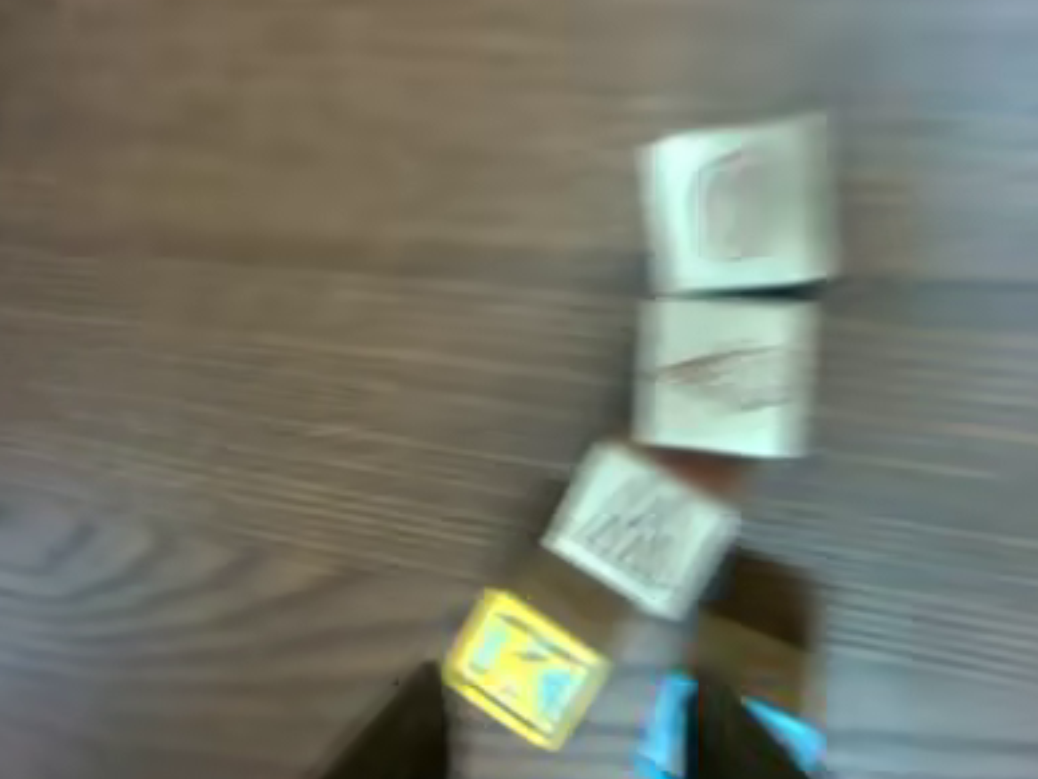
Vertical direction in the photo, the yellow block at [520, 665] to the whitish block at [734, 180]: up.
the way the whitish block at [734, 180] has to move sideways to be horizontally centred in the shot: left.
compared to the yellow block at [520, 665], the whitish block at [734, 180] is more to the right in this shot.
